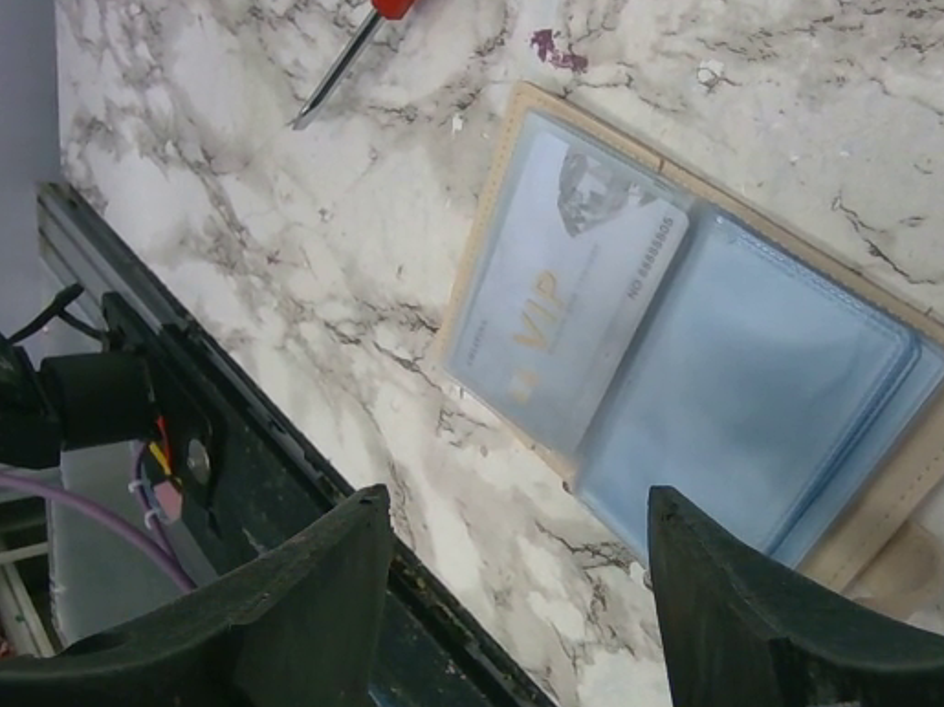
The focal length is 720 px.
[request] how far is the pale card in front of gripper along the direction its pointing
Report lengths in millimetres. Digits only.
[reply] 81
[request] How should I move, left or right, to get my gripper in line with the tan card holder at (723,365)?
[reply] right
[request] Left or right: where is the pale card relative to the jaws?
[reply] right
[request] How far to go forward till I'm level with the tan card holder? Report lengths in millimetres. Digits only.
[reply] 44
